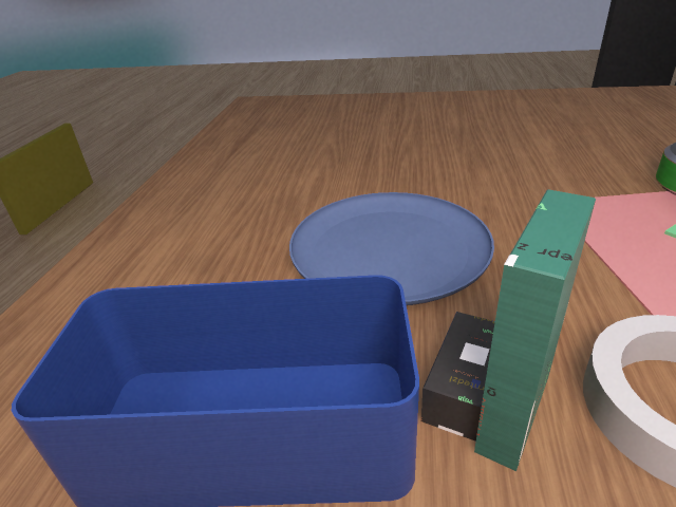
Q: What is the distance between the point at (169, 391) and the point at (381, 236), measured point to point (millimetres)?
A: 222
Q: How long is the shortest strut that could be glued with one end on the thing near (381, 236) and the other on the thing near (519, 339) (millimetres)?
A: 65
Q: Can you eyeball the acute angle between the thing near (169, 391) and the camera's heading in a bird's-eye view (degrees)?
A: 87
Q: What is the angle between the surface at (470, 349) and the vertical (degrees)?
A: 90
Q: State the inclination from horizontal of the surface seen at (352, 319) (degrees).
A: 90
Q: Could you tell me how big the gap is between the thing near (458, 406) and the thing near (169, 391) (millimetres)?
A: 7
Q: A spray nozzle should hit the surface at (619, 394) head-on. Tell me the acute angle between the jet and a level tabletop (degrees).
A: 90
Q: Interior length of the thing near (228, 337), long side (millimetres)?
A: 175
